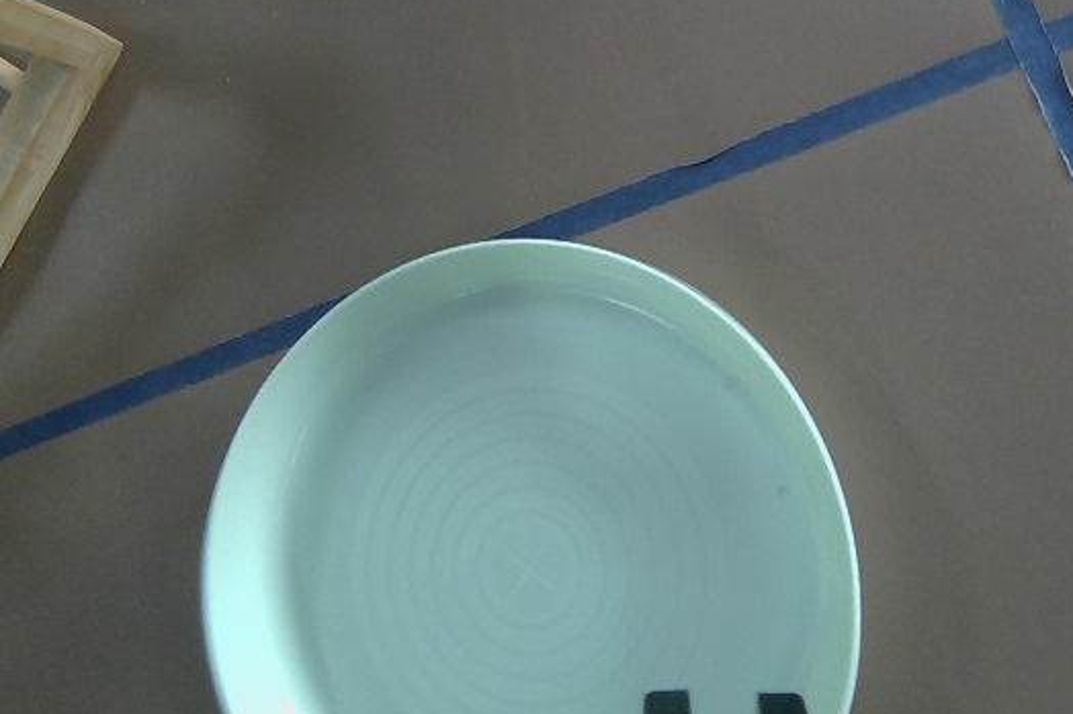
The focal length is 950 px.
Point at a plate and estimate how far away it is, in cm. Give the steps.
Pixel: (535, 502)
Opposite edges: (218, 481), (838, 481)
Size in pixels = 838 - 218 = 620 px
Actual size ≈ 18.1 cm
Distance = focal length × actual size / size in pixels = 950 × 18.1 / 620 = 27.7 cm
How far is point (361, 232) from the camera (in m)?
0.311
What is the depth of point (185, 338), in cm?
32.3
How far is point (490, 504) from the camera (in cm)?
28.1
